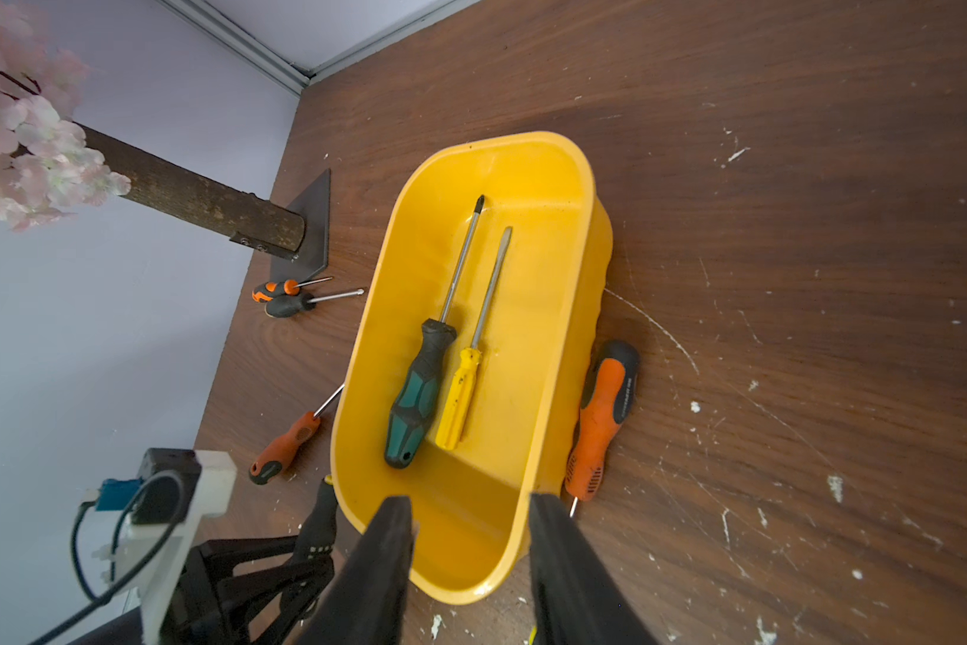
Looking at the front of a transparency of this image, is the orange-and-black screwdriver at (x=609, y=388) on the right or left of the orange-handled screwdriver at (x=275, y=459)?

right

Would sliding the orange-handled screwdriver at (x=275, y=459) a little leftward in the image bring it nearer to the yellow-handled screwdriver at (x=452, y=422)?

no

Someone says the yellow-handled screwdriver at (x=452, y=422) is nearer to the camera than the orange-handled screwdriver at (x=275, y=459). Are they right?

yes

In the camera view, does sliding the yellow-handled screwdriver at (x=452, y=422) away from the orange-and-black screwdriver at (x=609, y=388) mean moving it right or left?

left

